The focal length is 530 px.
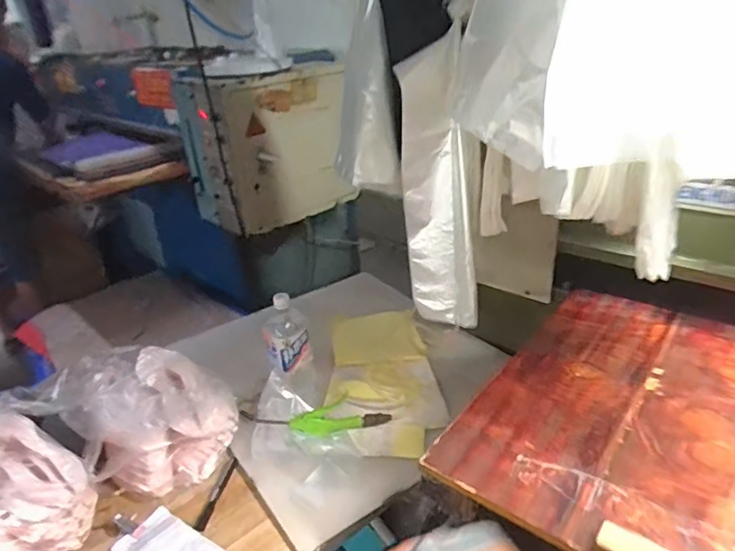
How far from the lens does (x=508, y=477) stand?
0.62m

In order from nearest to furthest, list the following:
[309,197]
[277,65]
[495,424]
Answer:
[495,424] → [277,65] → [309,197]

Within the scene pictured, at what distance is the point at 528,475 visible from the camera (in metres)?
0.62

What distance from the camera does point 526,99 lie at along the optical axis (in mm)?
582

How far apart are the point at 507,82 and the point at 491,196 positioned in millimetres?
215

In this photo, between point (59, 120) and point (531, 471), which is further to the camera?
point (59, 120)

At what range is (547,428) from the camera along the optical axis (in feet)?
2.25

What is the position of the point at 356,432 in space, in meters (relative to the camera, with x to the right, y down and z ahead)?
(-0.020, 0.278, 0.943)

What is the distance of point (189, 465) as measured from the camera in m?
0.91

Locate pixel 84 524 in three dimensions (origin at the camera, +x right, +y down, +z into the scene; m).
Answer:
(-0.422, 0.371, 0.791)

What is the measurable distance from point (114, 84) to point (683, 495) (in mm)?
2424

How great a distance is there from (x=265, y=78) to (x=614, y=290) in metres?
1.12

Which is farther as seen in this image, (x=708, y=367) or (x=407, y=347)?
(x=407, y=347)

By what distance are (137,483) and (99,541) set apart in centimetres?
9.2

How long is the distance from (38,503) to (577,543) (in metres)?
0.70

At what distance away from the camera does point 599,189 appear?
0.65 metres

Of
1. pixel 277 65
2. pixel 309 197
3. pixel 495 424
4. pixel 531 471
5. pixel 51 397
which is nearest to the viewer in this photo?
pixel 531 471

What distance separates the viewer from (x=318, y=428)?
36.91 inches

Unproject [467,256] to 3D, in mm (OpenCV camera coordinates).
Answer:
(156, -29, 828)

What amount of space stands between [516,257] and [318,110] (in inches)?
35.91

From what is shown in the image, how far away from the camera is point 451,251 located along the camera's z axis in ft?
2.85

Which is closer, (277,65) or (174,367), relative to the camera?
(174,367)

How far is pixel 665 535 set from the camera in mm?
539
